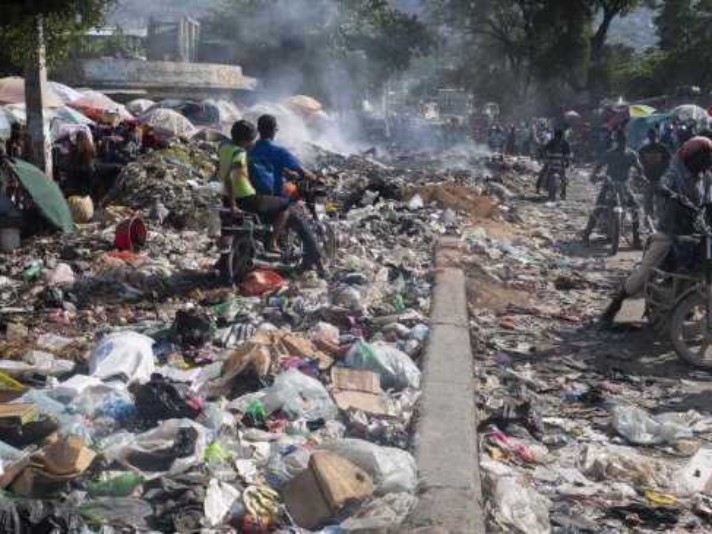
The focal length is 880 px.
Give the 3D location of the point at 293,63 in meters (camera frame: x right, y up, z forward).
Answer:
(-3.58, 11.56, 50.19)

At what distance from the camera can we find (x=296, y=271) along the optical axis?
9141mm

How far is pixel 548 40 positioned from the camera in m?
49.5

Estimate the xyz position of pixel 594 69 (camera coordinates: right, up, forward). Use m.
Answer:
(11.60, 9.61, 42.94)

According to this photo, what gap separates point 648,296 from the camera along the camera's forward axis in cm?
718

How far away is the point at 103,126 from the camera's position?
2067cm

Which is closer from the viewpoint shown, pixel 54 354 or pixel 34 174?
pixel 54 354

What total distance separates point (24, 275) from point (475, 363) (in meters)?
5.41

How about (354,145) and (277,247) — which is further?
(354,145)

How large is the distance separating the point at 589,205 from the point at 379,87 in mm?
39740

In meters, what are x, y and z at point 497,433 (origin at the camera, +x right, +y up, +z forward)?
(0.83, -0.97, 5.14)

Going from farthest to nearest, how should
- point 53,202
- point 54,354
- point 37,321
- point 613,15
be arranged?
point 613,15
point 53,202
point 37,321
point 54,354

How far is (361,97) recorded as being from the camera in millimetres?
56375

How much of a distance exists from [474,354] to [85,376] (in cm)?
307

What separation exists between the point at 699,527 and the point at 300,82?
48.5 meters

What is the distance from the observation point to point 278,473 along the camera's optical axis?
405 centimetres

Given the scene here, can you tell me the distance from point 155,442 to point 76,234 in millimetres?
8684

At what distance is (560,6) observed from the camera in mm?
44219

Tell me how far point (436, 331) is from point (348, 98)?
157 ft

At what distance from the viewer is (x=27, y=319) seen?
7723 mm

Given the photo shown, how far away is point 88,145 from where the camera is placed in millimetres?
16922

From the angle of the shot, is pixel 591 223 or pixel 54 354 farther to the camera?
pixel 591 223

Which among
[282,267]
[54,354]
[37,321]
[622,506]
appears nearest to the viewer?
[622,506]
